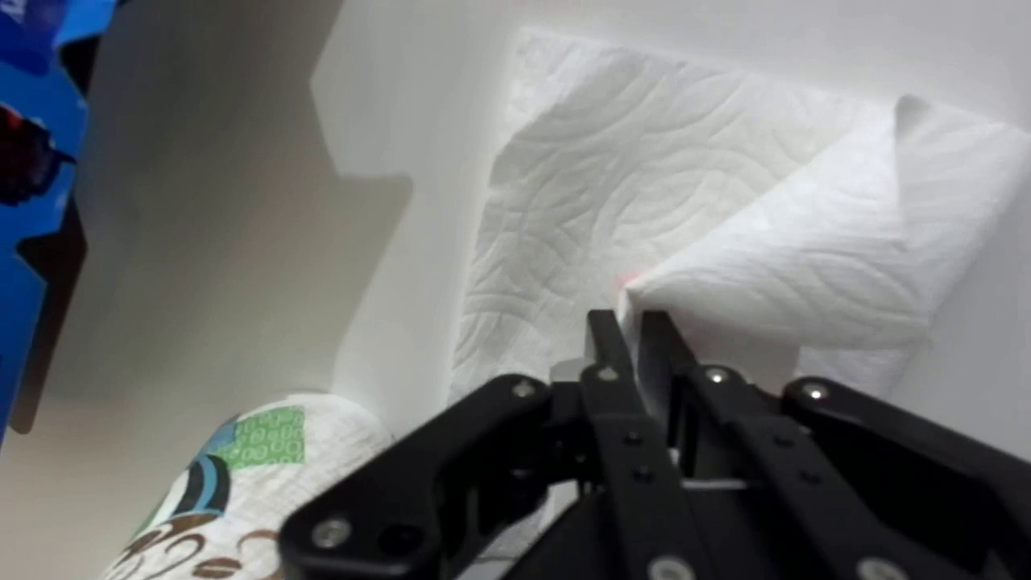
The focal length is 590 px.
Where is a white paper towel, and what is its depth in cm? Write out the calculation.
Position in the image: (782, 206)
Edges: (484, 211), (947, 293)
Size in the image = sqrt((947 - 484)**2 + (293 - 211)**2) = 470 px
Real size ~ 13.5 cm
Distance from the camera = focal length * real size / size in the image = 590 * 13.5 / 470 = 16.9 cm
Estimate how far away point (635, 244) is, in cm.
17.7
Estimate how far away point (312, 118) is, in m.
0.15
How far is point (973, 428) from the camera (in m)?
0.22
